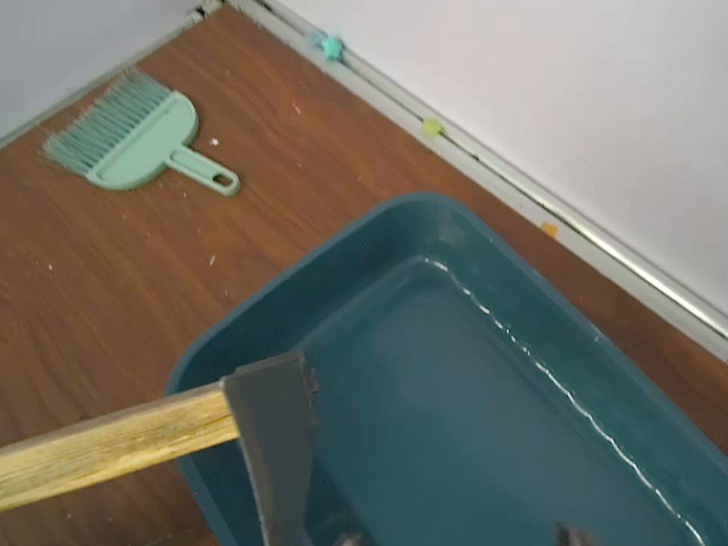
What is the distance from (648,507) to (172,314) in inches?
15.90

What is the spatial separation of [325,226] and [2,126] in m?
0.387

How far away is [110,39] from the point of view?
64.7 cm

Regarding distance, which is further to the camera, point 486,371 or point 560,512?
point 486,371

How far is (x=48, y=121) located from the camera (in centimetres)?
61.7

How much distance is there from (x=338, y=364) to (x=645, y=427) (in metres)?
0.232

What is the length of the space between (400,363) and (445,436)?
0.211 ft

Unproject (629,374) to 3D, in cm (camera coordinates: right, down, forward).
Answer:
(17.2, 6.1, 30.4)

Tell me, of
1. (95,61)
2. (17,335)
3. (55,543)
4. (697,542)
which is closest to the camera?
(697,542)

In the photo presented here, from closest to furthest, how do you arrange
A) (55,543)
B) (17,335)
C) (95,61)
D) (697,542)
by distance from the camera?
(697,542) → (55,543) → (17,335) → (95,61)

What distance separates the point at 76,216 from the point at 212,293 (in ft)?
0.566

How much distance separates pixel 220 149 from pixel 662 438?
0.476 m

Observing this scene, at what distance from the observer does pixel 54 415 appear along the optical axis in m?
0.447

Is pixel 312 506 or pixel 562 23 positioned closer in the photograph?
pixel 562 23

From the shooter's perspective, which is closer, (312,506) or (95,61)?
(312,506)

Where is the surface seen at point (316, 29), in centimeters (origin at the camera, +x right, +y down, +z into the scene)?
(-4.8, -25.7, 59.4)

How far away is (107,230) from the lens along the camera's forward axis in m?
0.530

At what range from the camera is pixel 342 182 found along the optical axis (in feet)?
1.688

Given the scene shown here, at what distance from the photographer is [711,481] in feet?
0.917

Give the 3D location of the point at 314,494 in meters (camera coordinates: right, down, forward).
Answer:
(-0.032, 0.149, 0.375)

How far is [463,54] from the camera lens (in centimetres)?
42.4

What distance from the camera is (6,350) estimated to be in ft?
1.589

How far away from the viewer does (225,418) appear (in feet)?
0.739
